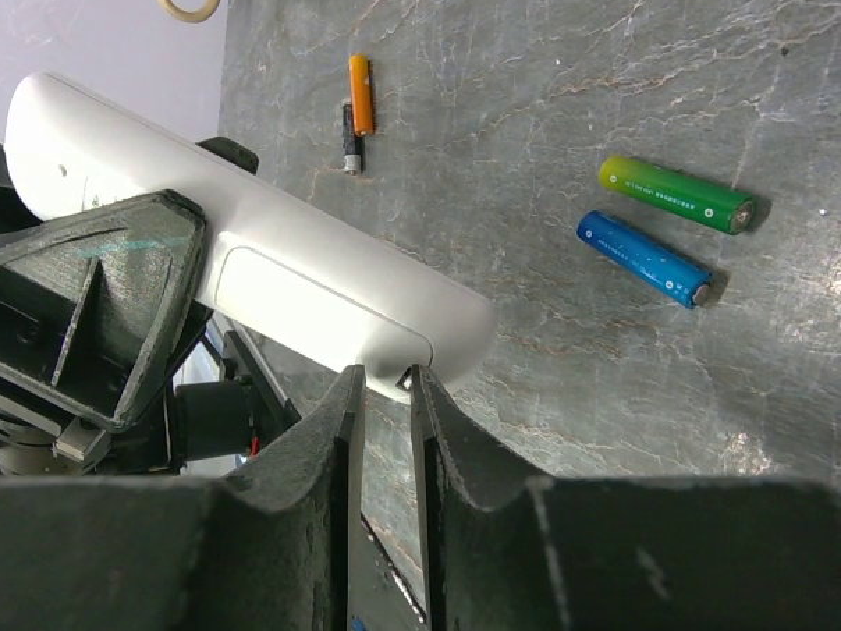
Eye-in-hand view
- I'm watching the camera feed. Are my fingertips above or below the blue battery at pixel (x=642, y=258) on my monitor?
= Below
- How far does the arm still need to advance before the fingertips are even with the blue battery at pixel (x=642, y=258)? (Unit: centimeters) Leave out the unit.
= 2.6
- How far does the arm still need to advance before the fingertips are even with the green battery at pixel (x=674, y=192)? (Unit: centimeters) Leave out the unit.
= 3.3
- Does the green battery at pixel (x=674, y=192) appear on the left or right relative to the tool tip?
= right
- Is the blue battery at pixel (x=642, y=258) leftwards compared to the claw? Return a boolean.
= False
